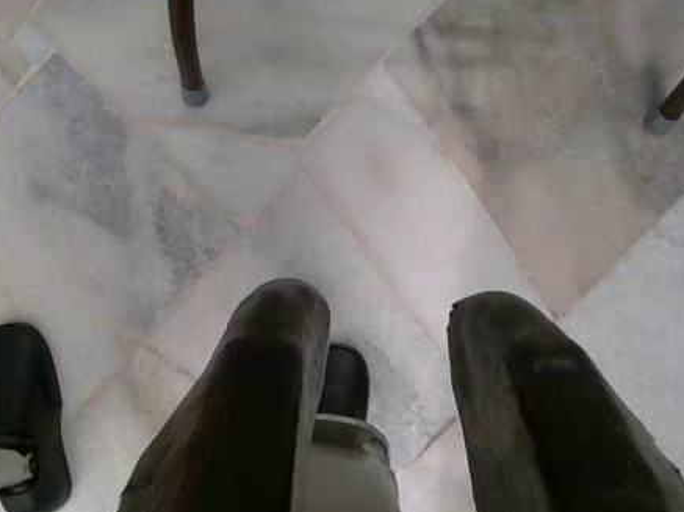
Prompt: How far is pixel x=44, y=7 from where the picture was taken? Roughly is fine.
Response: Approx. 0.65 meters.

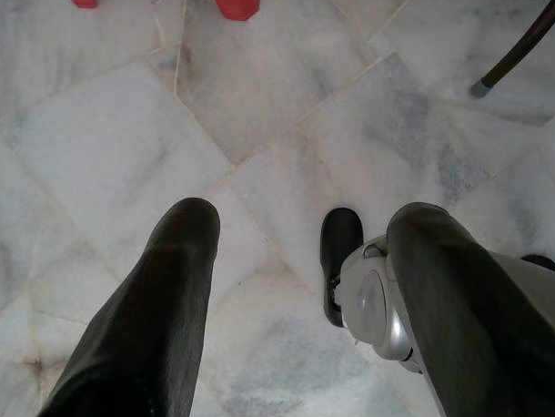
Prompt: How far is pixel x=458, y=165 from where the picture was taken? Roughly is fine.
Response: Approx. 0.62 meters.

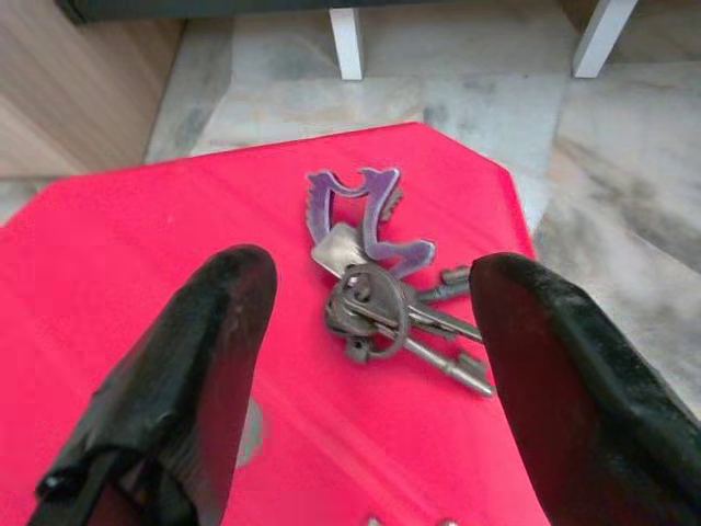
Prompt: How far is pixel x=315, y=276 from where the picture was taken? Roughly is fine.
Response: Approx. 0.19 meters.

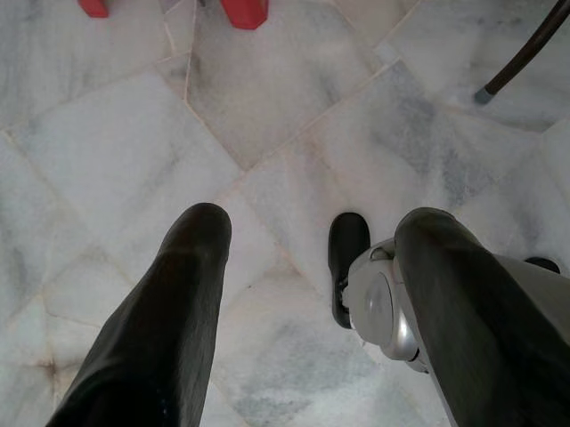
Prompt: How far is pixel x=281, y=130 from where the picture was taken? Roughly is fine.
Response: Approx. 0.64 meters.

